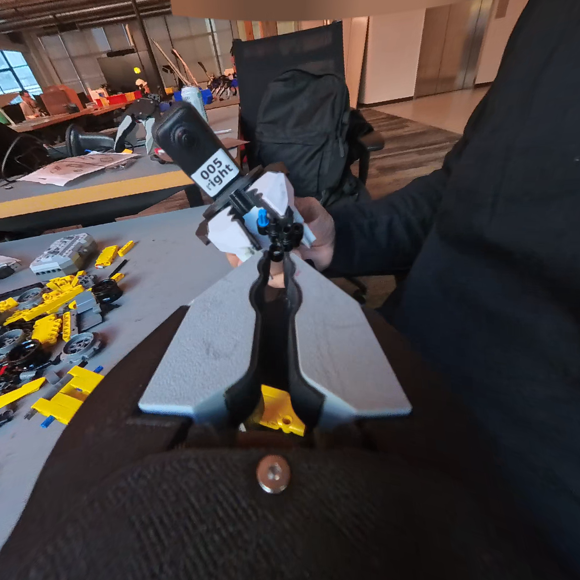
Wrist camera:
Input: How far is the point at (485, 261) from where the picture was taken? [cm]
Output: That's 19cm.
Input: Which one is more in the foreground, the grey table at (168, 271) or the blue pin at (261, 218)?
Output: It looks like the blue pin is nearer.
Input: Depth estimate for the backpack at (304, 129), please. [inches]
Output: Roughly 35in.
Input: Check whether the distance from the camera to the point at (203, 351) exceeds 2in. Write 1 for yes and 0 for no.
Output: 1
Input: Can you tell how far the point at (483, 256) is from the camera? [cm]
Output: Estimated at 19cm.
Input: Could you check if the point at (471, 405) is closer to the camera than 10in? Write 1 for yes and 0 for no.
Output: 1
